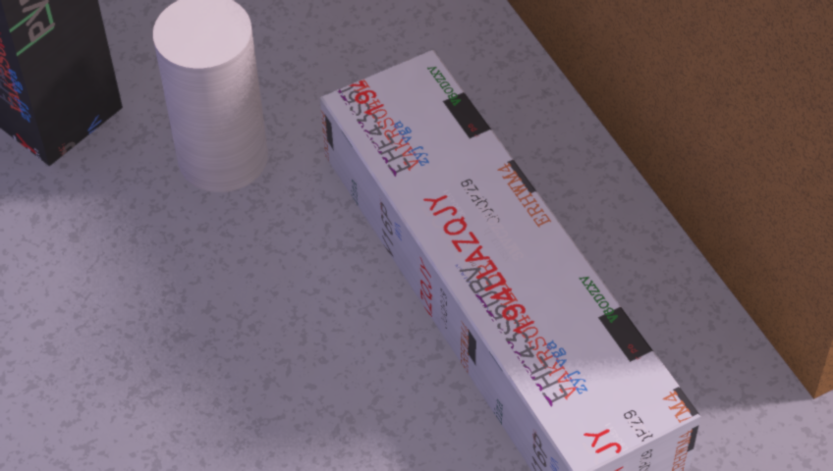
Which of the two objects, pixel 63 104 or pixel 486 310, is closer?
pixel 486 310

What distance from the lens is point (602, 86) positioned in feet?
2.264

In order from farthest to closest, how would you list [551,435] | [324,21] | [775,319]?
[324,21] > [775,319] > [551,435]

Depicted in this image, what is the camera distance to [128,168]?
0.697 metres

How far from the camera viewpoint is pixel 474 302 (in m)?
0.616

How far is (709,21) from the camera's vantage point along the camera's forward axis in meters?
0.590

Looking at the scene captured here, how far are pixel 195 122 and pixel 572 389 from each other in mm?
168

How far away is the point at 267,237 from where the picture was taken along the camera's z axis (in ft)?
2.221

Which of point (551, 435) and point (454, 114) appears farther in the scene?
point (454, 114)

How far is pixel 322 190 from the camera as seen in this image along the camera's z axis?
2.261 ft

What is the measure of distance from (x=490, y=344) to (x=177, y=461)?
114mm

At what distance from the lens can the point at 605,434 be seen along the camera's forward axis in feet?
1.924

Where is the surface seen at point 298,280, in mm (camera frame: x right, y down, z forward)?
(-43, 16, 666)

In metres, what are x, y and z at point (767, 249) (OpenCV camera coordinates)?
(0.118, 0.005, 0.619)

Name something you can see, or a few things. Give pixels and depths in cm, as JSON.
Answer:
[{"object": "cylinder", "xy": [212, 92], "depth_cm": 64.3}]

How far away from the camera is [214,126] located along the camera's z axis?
657 mm

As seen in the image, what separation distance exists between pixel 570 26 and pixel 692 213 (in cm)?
8.8

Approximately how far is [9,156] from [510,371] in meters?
0.223
